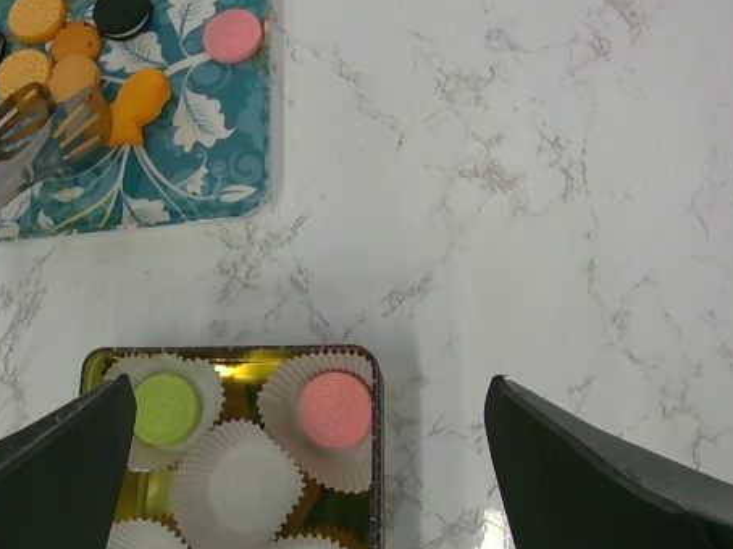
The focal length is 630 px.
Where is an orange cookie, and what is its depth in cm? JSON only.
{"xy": [34, 16], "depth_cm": 49.2}
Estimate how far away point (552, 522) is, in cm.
10.9
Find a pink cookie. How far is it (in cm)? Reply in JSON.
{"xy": [336, 404], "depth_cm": 36.9}
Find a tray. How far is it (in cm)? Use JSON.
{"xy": [199, 168], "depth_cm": 44.2}
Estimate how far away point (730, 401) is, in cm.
34.8
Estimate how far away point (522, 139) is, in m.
0.410
